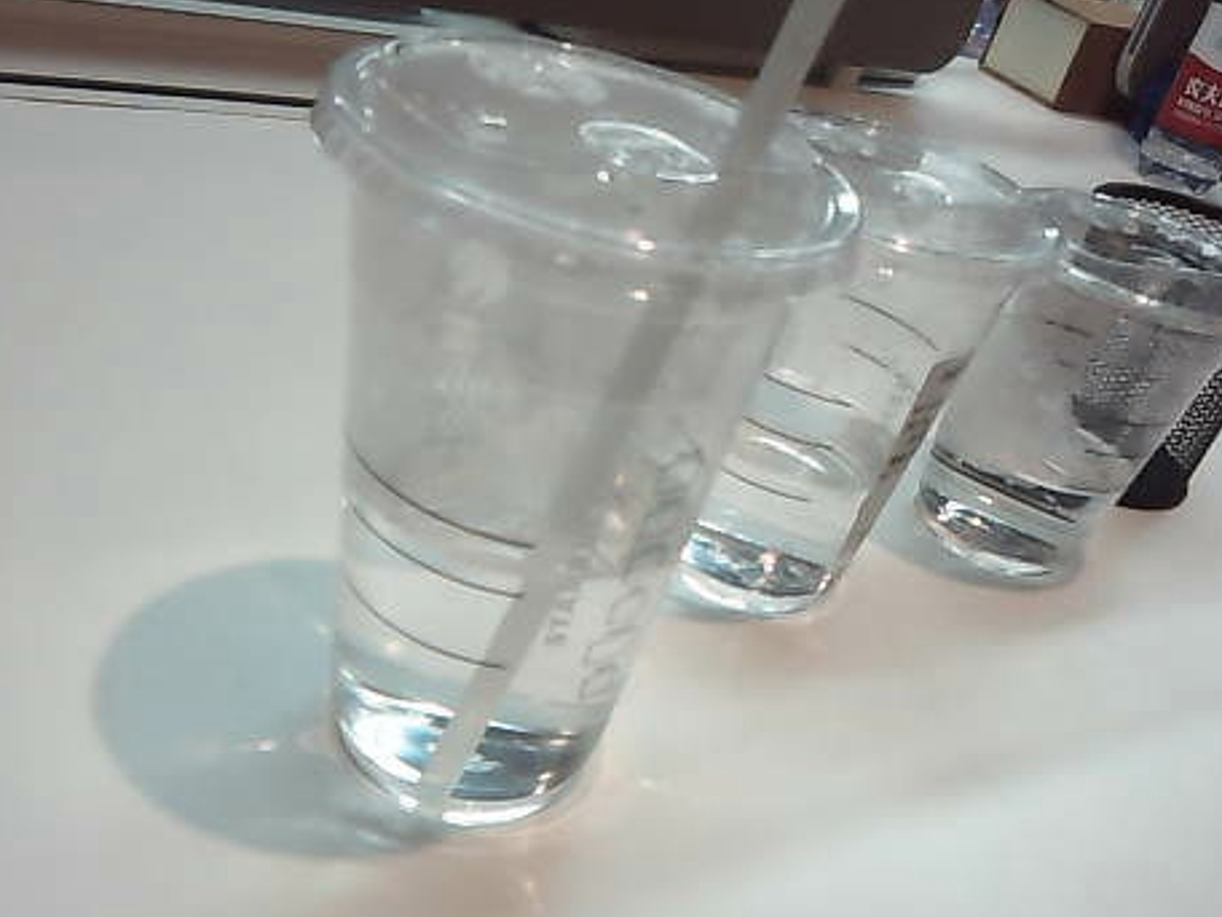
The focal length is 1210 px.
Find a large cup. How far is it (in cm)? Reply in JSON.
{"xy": [531, 175], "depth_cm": 19.9}
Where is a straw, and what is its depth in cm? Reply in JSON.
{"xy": [513, 631], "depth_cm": 25.5}
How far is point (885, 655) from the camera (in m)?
0.371
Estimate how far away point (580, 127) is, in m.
0.218
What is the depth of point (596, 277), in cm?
19.9
